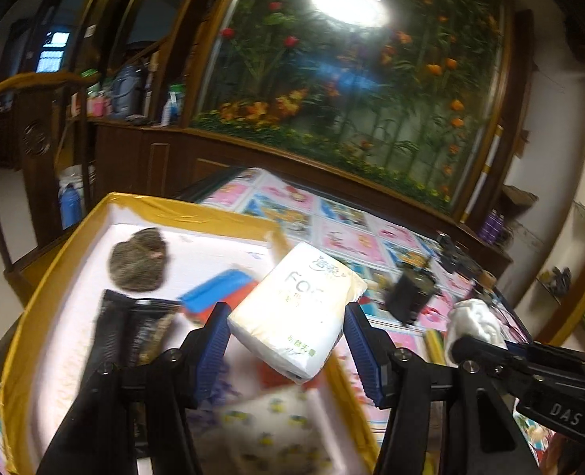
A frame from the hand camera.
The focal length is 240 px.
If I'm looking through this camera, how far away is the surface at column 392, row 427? 0.046 m
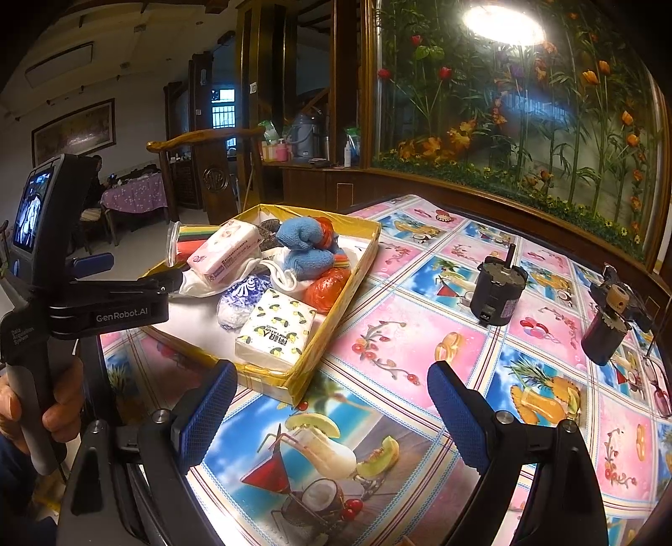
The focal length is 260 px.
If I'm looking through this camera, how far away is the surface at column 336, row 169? 1.490 m
